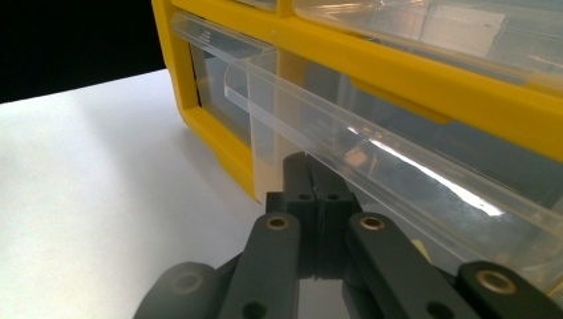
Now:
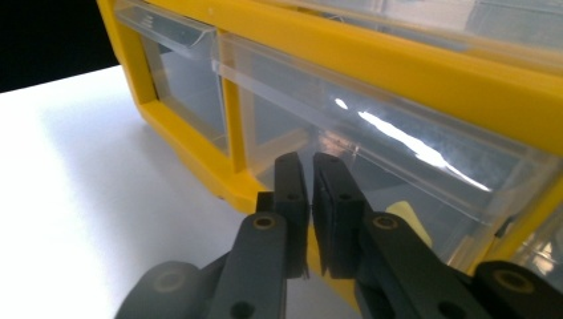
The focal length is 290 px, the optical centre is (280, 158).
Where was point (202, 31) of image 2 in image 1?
[262, 49]
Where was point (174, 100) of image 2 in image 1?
[217, 107]
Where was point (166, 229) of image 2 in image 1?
[209, 228]
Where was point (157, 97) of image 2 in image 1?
[199, 104]
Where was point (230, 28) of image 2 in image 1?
[291, 49]
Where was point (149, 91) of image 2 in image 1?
[192, 97]
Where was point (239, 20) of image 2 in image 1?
[302, 42]
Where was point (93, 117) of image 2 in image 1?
[137, 119]
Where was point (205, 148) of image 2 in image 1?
[246, 154]
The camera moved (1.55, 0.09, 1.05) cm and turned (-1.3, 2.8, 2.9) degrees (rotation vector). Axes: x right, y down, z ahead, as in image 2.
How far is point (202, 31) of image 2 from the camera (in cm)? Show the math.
In image 1: (262, 49)
Lens distortion: small
Without the rotation = (262, 49) rotated by (1.3, -2.8, -2.9) degrees = (242, 42)
Disparity in x = 242 - 202 = 40 px
Pixels from centre = 242 - 280 = -38 px
Depth = (focal length · move right - pixels from centre · move ahead) / disparity = (290 · 1.55 - (-38) · 1.05) / 40 = (449.5 - (-39.9)) / 40 = 489.4 / 40 = 12.2 cm
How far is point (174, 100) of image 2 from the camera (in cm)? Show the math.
In image 1: (217, 107)
Lens distortion: small
Without the rotation = (217, 107) rotated by (1.3, -2.8, -2.9) degrees = (199, 103)
Disparity in x = 199 - 174 = 25 px
Pixels from centre = 199 - 280 = -81 px
Depth = (focal length · move right - pixels from centre · move ahead) / disparity = (290 · 1.55 - (-81) · 1.05) / 25 = (449.5 - (-85.05)) / 25 = 534.55 / 25 = 21.4 cm
